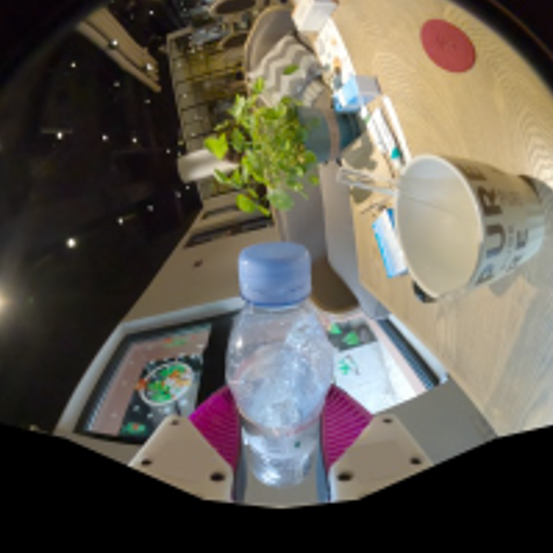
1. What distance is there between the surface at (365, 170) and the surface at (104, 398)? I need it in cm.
181.1 centimeters
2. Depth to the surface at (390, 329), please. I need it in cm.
129.5 centimeters
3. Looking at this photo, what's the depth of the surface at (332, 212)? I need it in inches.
48.6 inches
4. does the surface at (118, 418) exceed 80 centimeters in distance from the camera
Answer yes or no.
yes
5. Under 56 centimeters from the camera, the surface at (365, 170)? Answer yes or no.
yes
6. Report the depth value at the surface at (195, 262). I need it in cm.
295.2 centimeters
